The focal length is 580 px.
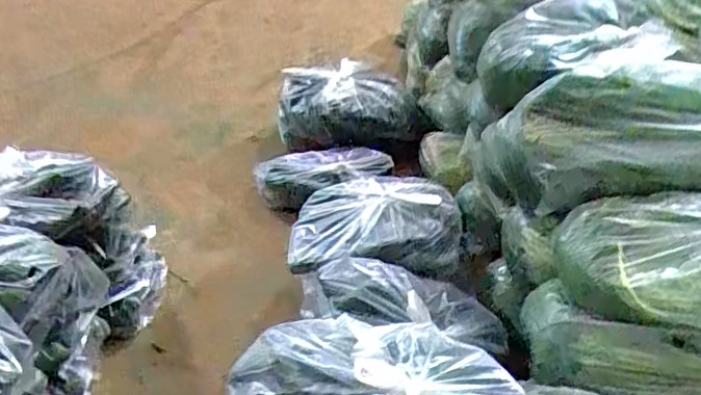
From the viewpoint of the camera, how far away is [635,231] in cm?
81.9

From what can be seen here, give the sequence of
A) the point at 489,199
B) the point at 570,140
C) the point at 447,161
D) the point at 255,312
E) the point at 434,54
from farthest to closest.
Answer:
the point at 434,54
the point at 447,161
the point at 489,199
the point at 255,312
the point at 570,140

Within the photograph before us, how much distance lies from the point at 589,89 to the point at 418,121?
760 mm

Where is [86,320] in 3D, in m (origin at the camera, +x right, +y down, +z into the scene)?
(-0.383, 0.179, 0.839)

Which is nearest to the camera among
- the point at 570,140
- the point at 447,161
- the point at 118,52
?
the point at 570,140

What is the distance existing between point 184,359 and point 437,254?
19.54 inches

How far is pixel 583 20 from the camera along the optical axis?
3.949 feet

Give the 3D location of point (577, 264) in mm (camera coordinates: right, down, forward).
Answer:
(328, 97, 834)

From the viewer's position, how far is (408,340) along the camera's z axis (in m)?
0.649

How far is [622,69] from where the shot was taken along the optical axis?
913mm

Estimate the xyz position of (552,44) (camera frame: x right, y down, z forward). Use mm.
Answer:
(364, -276, 1039)

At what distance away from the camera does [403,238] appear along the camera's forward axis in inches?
39.69

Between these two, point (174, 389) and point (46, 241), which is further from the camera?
point (174, 389)

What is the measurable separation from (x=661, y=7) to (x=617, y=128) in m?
0.432

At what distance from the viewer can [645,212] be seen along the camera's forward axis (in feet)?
2.756

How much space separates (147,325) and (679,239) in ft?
2.886

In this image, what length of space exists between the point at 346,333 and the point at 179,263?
0.610 m

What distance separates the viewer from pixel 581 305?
2.710ft

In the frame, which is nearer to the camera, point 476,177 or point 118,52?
point 476,177

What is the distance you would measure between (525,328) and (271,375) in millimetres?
452

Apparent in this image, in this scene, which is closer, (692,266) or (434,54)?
(692,266)

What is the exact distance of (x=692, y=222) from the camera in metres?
0.809

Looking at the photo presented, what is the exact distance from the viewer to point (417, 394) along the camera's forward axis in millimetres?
621
